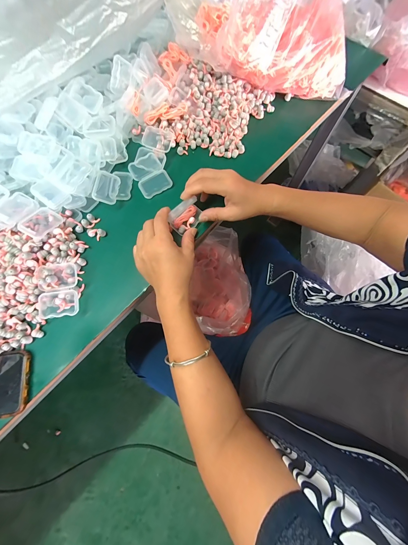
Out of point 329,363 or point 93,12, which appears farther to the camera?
point 93,12

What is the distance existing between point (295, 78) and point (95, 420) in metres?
1.235

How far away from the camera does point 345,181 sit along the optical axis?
1.021m

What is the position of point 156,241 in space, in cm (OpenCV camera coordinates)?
(-6.5, -4.3, 30.0)

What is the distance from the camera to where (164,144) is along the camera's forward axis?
410mm

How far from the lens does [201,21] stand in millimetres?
396

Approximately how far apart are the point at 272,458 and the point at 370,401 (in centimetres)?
10.6

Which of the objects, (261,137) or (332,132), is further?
(332,132)

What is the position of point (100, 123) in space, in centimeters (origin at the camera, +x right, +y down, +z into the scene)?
(-18.7, -27.0, 39.8)

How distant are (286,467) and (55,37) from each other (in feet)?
2.018

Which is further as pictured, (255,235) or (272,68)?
(255,235)

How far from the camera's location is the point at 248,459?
21.5 centimetres

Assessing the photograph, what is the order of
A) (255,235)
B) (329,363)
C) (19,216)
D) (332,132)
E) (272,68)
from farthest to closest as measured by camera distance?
(332,132) > (255,235) > (272,68) > (19,216) > (329,363)

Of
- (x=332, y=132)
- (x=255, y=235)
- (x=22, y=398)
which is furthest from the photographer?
(x=332, y=132)

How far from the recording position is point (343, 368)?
0.224m

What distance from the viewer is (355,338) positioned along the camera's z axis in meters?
0.237

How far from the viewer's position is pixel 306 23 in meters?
0.409

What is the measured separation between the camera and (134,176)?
38.5 cm

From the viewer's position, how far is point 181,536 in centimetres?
82.7

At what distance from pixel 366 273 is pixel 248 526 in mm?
735

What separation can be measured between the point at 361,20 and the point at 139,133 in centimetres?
53.2

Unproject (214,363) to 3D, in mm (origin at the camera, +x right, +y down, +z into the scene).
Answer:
(14, 117, 281)

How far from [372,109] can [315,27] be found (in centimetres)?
30.8
